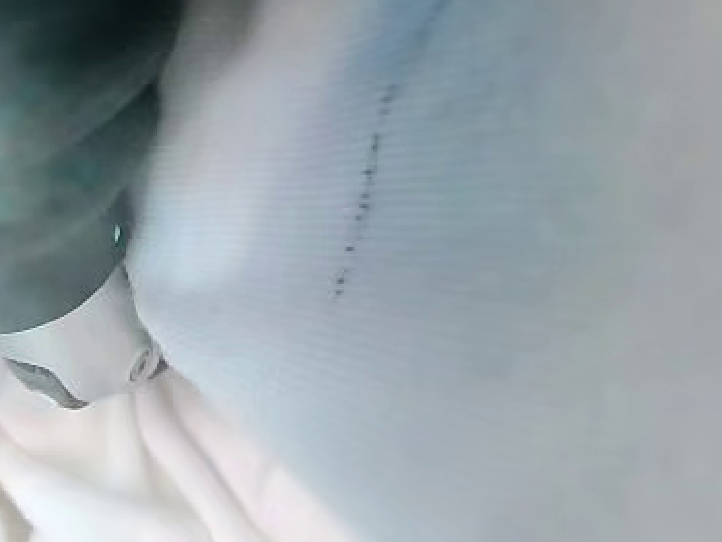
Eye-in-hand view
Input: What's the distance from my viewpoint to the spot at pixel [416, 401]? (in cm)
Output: approximately 7.2 centimeters
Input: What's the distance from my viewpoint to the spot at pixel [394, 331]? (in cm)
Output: approximately 7.1 centimeters
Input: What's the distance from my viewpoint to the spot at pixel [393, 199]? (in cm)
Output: approximately 6.9 centimeters
